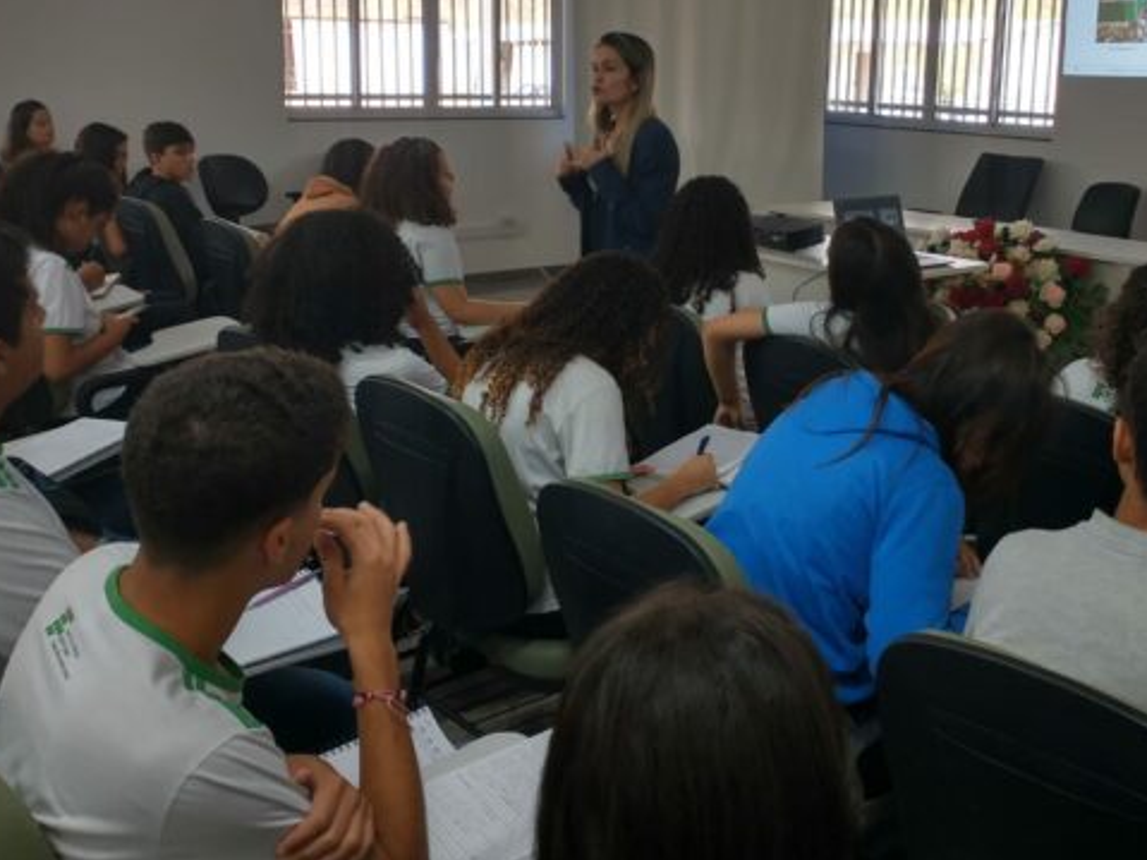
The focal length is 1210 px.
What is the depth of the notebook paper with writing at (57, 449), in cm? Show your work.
Edge pixels: (16, 459), (125, 422)
Actual size ≈ 23.0 cm
Size in the image = √((125 - 16)² + (459 - 422)²) = 115 px
Depth = focal length · actual size / size in the image = 1210 · 23.0 / 115 = 242.0 cm
